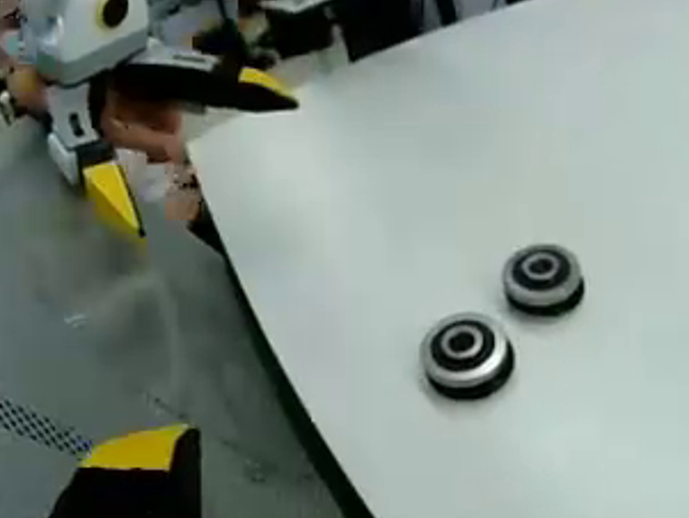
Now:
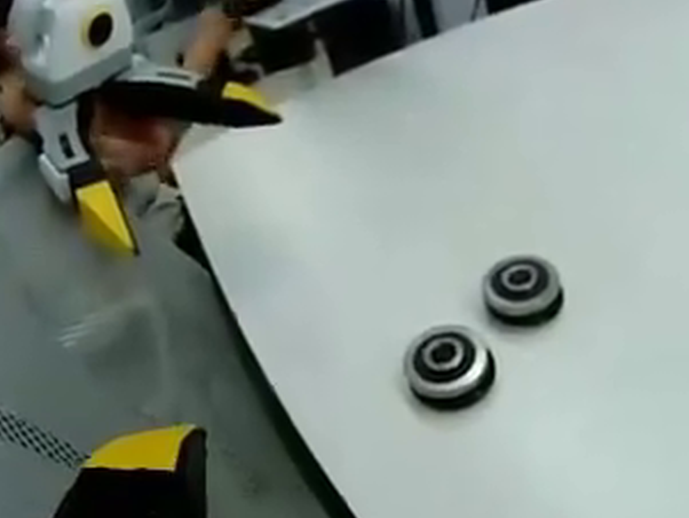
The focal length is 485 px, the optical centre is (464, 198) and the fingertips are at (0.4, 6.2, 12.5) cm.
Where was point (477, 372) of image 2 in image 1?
[495, 362]
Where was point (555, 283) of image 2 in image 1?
[576, 273]
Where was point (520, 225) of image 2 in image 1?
[540, 214]
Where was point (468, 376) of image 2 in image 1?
[486, 365]
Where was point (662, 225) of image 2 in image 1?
[683, 218]
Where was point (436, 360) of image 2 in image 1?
[454, 349]
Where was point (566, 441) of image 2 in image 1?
[584, 434]
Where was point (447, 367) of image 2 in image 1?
[465, 356]
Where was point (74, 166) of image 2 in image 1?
[82, 145]
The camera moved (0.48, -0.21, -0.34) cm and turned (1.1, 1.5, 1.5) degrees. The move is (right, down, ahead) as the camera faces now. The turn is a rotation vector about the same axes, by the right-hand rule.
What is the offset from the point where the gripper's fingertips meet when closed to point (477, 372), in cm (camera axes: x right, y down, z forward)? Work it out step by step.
Match in image 1: (495, 362)
Lens distortion: too large to triangulate
Depth by eye ≈ 21.7 cm
Right of the camera ≈ 0.6 cm
Down from the camera ≈ 8.1 cm
Offset = (right, down, depth) - fingertips = (0.6, 8.1, 21.7) - (0.4, 6.2, 12.5) = (0.2, 1.9, 9.2) cm
If I closed now, would that point be between the fingertips? no
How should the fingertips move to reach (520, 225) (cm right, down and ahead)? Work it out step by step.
Match in image 1: (540, 214)
Lens distortion: small
With the camera's turn undone = (540, 214) rotated by (-1.1, -1.5, -1.5) degrees = (528, 221)
Parallax in x = 528 - 520 = 8 px, too small to triangulate
Depth by eye ≈ 32.7 cm
Right of the camera = (x - centre x) * depth / focal length = (520 - 464) * 32.7 / 485 = 3.8 cm
Down from the camera = (y - centre y) * depth / focal length = (225 - 198) * 32.7 / 485 = 1.8 cm
Offset = (right, down, depth) - fingertips = (3.8, 1.8, 32.7) - (0.4, 6.2, 12.5) = (3.4, -4.4, 20.2) cm
If I closed now, would that point be between the fingertips? no
